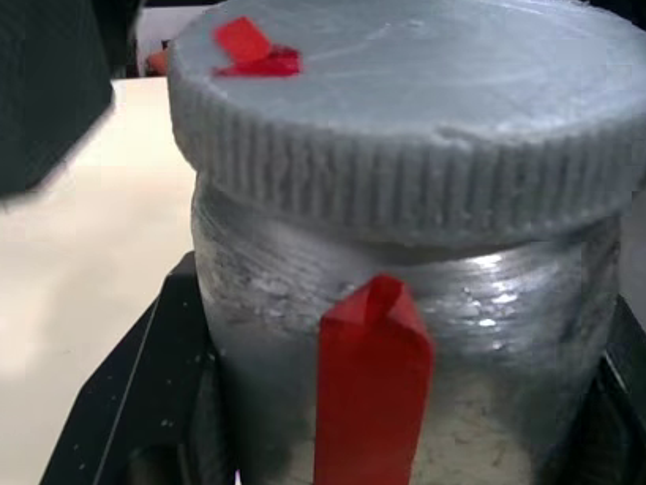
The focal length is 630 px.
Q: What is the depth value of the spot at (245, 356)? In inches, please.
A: That's 2.5 inches.
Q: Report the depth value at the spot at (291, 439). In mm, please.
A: Somewhere near 64 millimetres.
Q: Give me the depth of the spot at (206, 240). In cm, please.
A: Roughly 6.2 centimetres from the viewpoint.
